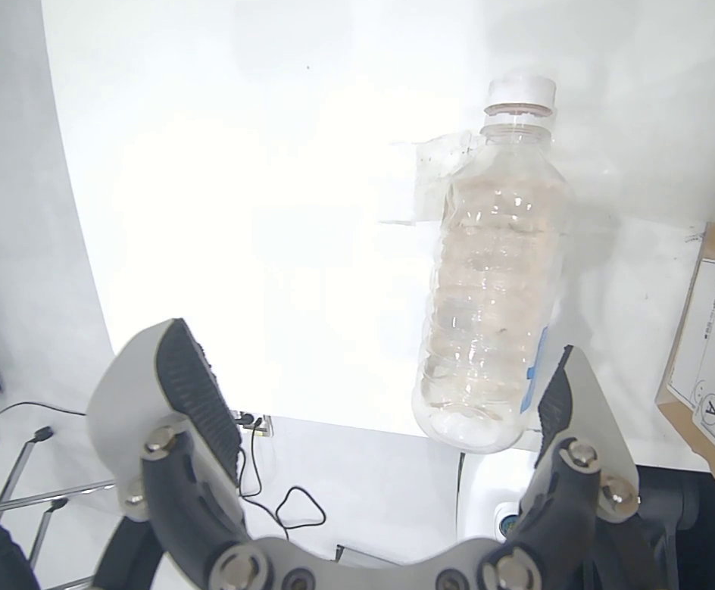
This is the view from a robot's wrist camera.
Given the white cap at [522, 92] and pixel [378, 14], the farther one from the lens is pixel [378, 14].
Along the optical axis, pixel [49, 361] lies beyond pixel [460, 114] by 1109 mm.
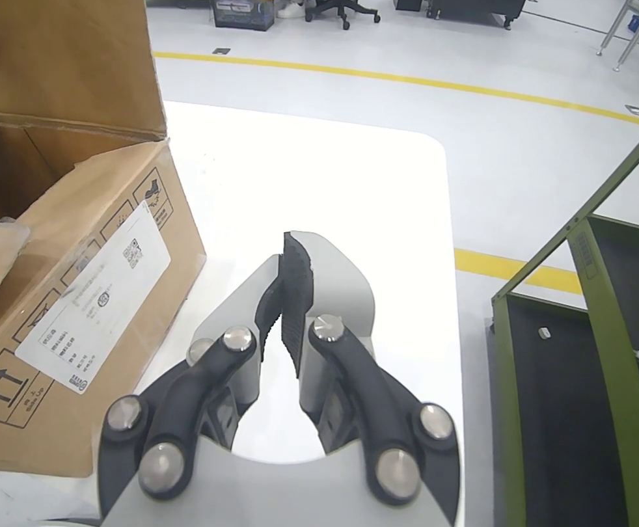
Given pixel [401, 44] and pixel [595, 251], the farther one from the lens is pixel [401, 44].
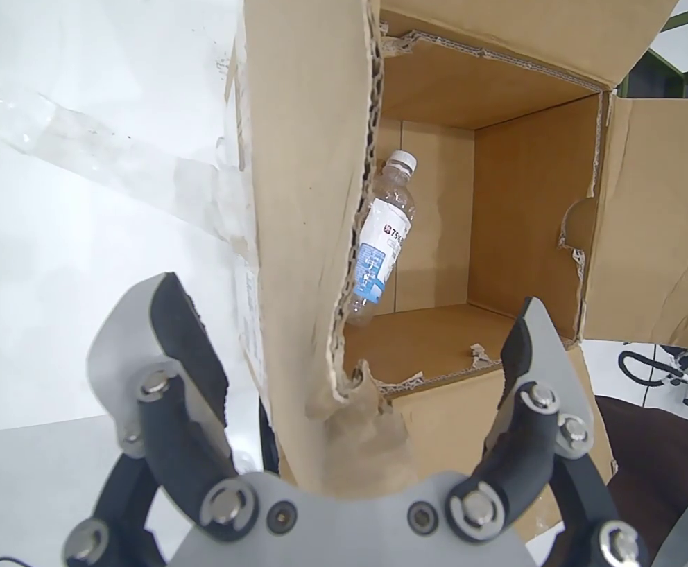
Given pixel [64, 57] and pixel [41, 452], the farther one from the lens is pixel [41, 452].
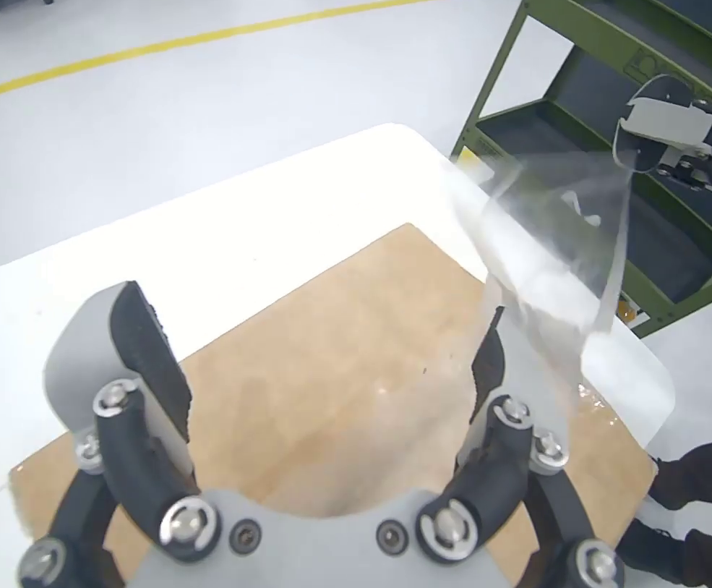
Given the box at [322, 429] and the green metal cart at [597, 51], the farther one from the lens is the green metal cart.
